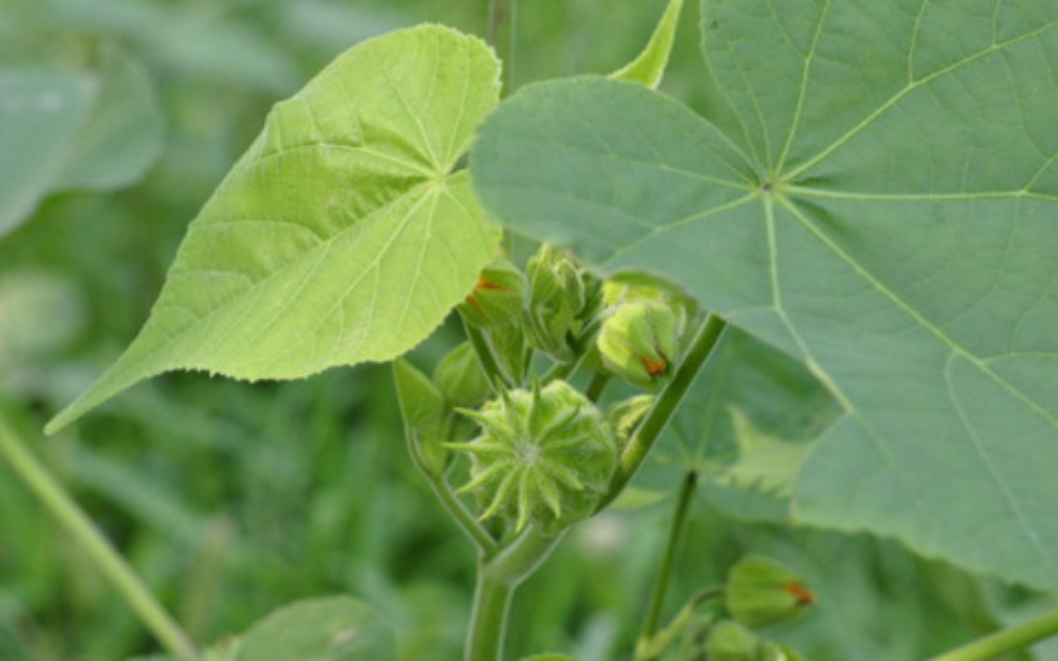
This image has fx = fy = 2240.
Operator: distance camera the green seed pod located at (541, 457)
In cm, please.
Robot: 29.5cm
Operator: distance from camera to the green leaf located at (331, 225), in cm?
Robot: 30.8cm
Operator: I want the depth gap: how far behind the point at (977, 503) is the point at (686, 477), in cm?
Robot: 13.8cm
